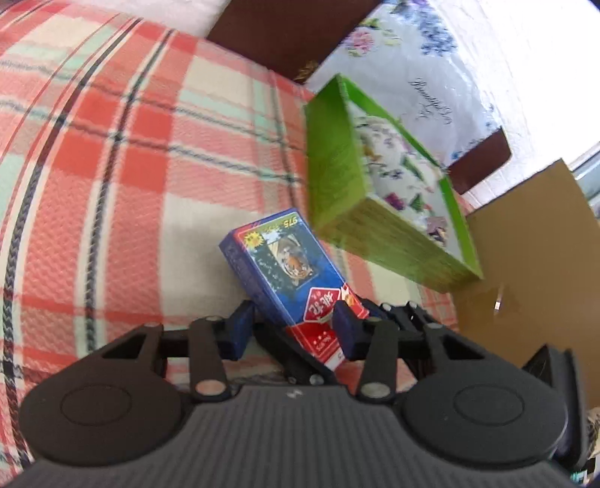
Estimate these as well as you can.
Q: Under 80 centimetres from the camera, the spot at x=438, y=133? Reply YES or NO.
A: YES.
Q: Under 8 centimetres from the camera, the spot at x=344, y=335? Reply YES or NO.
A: NO.
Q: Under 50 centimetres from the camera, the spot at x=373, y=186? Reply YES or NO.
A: YES.
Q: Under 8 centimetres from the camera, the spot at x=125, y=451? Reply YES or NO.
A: YES.
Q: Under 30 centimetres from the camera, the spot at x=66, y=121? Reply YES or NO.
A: YES.
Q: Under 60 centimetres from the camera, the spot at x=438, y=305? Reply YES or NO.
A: YES.
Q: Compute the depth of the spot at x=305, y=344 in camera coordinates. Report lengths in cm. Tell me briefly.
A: Estimated at 14.0 centimetres.
